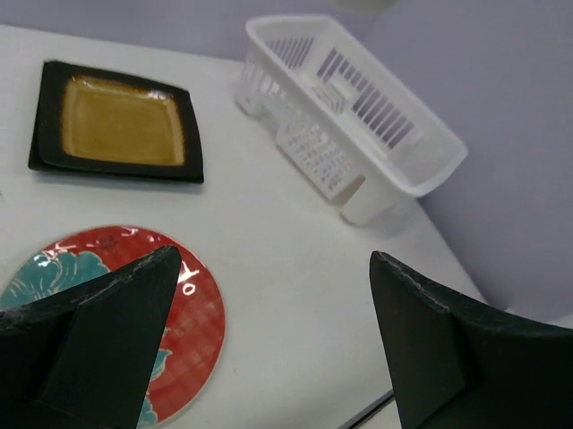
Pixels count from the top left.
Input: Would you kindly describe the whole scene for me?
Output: A white surface holds a round red plate with a teal pattern and a square dark plate with an amber centre. A white slatted plastic rack stands towards the back right, in front of a greyish-purple background. Two dark gripper fingers reach in from the bottom of the view.
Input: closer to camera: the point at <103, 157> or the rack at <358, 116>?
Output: point at <103, 157>
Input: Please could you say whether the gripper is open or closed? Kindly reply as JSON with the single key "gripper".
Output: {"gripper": "open"}
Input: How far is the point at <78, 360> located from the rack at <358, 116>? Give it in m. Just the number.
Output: 0.812
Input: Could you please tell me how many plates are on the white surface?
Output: Two plates
